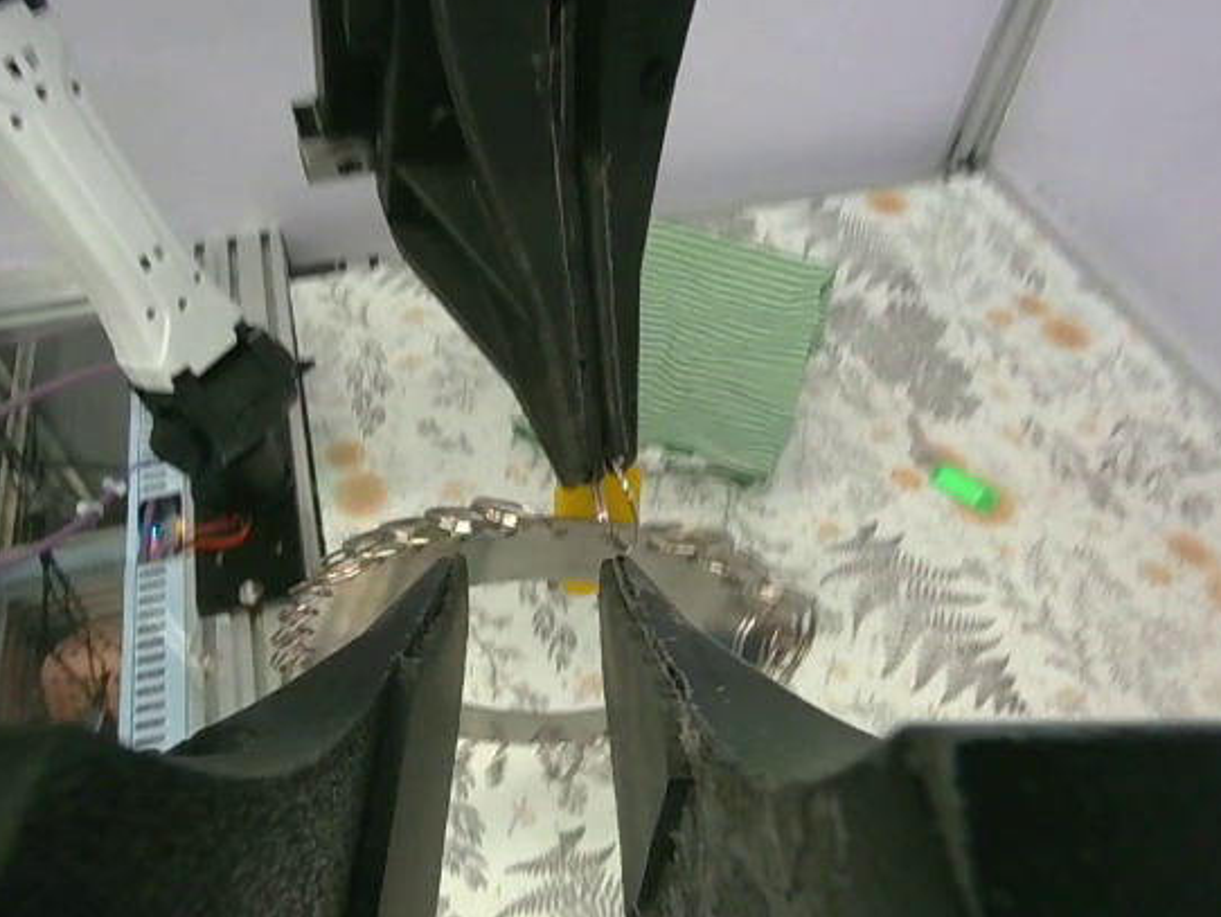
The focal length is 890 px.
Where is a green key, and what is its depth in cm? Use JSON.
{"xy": [965, 490], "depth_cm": 64.0}
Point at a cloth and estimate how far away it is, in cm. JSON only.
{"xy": [724, 350], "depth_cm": 71.2}
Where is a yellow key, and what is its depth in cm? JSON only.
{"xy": [584, 508], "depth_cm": 20.1}
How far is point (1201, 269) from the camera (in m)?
0.72
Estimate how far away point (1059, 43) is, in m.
0.81
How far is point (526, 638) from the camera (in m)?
0.56
